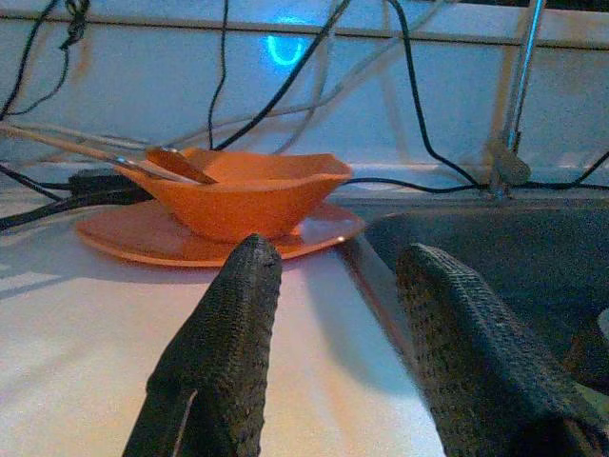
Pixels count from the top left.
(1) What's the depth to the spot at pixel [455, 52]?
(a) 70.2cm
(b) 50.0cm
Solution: (b)
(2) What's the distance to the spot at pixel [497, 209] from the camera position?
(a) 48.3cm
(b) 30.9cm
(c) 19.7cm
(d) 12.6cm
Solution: (a)
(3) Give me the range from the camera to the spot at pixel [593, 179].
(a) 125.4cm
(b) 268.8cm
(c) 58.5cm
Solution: (c)
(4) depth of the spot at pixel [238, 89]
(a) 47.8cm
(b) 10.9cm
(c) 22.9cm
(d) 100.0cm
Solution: (a)
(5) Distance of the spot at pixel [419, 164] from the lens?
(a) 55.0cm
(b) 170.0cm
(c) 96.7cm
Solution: (a)
